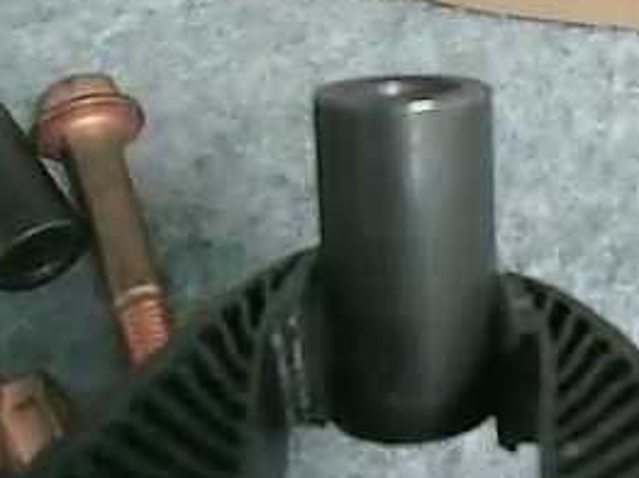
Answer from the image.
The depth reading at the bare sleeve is 11 cm.
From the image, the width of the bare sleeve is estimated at 2 cm.
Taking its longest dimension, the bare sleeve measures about 4 cm.
